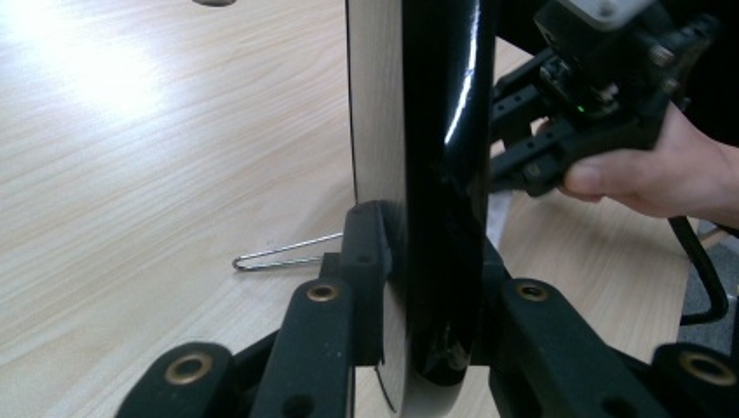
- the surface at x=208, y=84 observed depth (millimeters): 312
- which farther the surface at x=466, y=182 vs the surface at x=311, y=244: surface at x=311, y=244
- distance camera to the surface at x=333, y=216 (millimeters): 253
